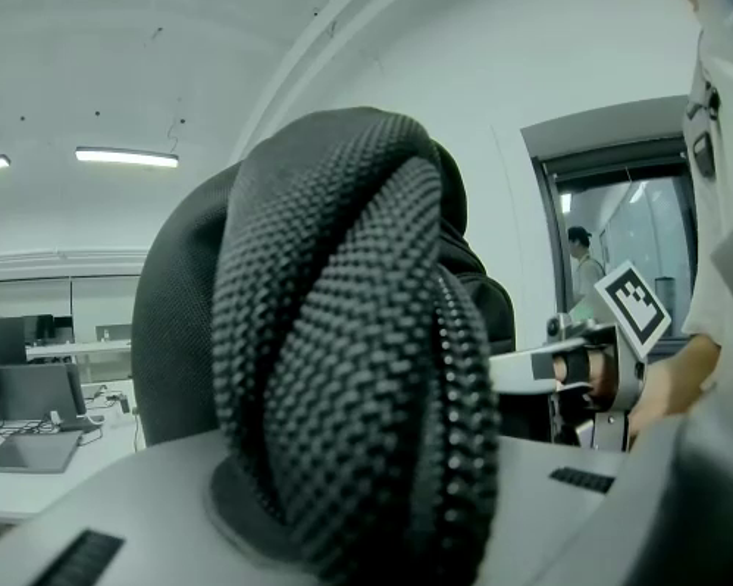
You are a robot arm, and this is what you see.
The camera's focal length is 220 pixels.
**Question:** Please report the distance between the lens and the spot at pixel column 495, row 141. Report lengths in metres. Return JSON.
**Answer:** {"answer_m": 0.712}

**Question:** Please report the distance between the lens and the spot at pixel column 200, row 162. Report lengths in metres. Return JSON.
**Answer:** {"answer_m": 2.189}

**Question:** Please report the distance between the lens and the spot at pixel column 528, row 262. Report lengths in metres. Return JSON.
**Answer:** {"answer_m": 0.682}

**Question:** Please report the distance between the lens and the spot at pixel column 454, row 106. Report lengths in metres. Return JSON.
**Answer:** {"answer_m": 0.809}

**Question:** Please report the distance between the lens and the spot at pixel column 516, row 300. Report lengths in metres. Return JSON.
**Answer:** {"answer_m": 0.719}

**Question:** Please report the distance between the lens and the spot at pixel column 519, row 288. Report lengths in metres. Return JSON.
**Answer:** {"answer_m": 0.710}

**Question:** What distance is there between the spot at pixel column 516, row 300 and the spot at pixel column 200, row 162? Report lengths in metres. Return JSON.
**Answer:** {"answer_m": 3.513}

